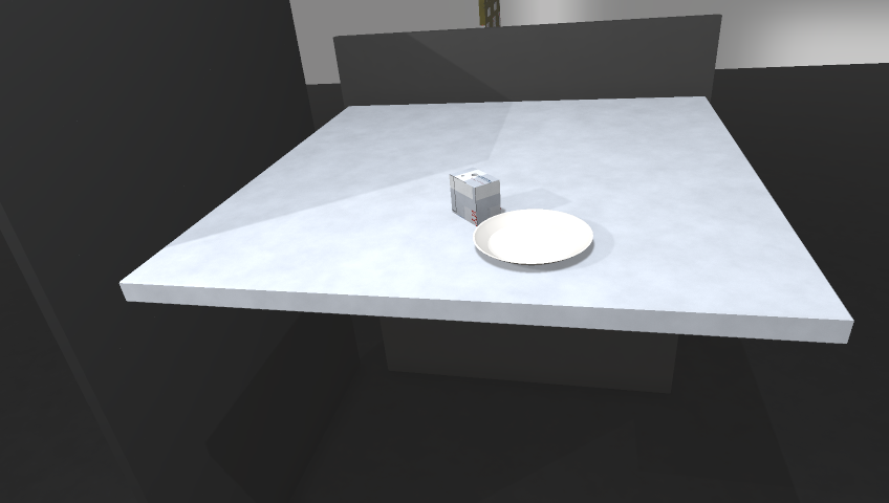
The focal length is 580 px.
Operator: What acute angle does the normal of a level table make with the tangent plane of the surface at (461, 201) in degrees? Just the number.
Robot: 0
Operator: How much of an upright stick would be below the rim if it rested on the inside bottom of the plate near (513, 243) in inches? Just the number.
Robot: 0.4
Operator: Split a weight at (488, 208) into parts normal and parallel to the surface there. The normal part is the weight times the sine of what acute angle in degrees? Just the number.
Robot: 0
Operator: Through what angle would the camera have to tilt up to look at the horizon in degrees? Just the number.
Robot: 29
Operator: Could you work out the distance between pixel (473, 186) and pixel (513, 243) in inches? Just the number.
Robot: 3.6
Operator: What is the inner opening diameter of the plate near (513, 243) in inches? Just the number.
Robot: 5.4
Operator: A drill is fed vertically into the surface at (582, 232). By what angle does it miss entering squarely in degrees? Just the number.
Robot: 35
